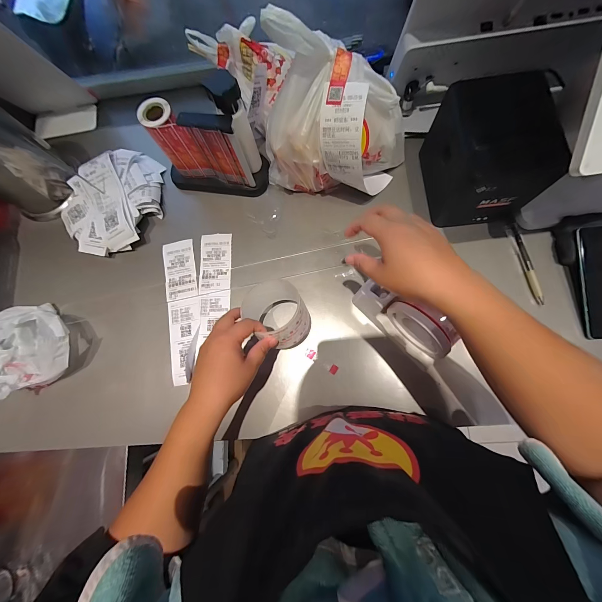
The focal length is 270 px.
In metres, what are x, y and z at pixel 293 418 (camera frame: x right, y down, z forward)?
(-0.011, 0.176, 0.405)

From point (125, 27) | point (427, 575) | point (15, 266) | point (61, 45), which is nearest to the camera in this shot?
point (427, 575)

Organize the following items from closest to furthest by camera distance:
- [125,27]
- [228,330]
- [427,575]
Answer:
1. [427,575]
2. [228,330]
3. [125,27]

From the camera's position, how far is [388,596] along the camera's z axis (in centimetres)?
13.4

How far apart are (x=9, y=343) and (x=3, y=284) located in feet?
0.407

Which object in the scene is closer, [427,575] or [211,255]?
[427,575]

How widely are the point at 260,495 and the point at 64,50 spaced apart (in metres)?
2.402

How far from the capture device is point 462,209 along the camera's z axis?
39.9cm

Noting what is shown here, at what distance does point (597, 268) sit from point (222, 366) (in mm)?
532

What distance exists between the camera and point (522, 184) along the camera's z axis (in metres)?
0.373

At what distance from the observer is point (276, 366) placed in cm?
42.5

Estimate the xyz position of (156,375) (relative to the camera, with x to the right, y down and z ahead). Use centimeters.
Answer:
(-27.9, 14.5, 52.0)

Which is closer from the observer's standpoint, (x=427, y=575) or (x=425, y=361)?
(x=427, y=575)

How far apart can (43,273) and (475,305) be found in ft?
2.402

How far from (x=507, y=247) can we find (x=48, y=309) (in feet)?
2.525

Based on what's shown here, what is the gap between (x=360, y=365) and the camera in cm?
41.5

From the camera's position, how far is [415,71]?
435 mm

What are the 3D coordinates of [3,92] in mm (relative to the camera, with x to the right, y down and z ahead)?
(-556, -390, 504)

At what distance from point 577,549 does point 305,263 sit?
0.396 m

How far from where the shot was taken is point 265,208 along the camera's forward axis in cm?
49.0

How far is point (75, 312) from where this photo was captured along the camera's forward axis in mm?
594

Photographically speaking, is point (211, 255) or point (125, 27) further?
point (125, 27)

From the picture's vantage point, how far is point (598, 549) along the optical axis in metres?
0.149
